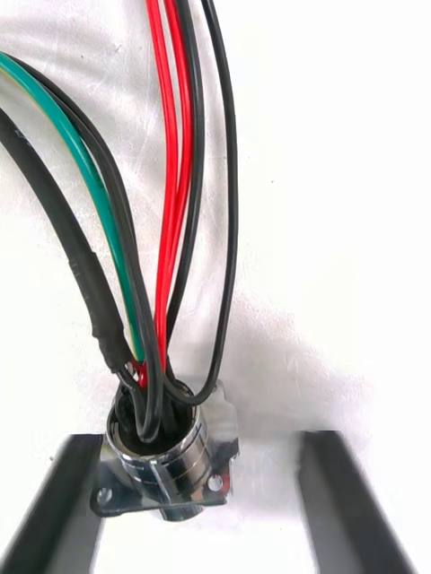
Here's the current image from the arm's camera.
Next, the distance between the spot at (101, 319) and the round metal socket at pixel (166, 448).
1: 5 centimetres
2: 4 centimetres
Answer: 2
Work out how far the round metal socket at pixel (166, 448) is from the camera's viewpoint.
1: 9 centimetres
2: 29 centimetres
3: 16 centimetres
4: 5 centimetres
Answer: 1
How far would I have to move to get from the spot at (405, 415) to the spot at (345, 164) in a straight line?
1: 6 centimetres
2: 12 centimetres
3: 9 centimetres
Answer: 1
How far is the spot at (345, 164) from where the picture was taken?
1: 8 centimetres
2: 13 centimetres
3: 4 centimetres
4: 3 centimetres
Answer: 1
